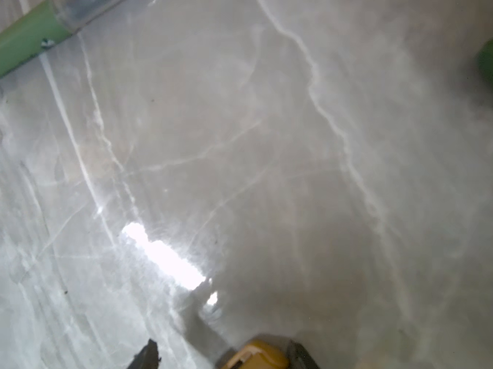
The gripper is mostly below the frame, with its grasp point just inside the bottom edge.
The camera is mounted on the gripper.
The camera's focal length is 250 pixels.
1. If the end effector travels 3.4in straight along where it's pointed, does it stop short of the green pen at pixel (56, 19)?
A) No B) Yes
A) No
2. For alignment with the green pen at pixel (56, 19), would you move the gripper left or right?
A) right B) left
B) left
